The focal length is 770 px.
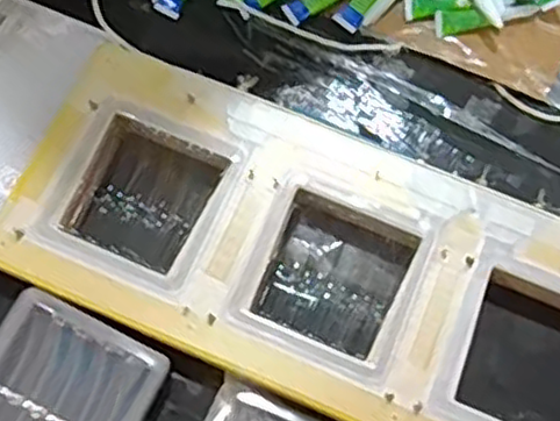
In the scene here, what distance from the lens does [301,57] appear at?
0.574m

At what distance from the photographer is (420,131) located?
552mm

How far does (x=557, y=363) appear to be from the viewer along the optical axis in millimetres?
507

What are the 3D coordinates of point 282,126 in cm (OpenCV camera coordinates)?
(0.2, -5.7, 51.8)

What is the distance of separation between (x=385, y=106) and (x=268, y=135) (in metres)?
0.099

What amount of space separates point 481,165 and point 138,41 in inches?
10.73

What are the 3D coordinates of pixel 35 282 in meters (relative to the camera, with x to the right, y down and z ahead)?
(-0.154, 0.044, 0.507)

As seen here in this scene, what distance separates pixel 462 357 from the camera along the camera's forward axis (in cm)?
47.6

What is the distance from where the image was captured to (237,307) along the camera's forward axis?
19.24 inches

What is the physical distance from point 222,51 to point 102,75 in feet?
0.314

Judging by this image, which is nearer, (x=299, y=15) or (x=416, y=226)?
(x=416, y=226)

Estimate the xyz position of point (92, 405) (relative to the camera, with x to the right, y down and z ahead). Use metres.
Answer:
(-0.113, 0.117, 0.491)

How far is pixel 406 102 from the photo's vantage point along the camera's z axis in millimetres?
560

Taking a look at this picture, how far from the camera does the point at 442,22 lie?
1.844 feet

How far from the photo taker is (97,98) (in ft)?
1.743

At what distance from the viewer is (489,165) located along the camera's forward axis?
1.782 feet

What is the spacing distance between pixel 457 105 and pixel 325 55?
105 mm

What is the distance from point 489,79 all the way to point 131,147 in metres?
0.263

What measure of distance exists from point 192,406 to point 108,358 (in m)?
0.064
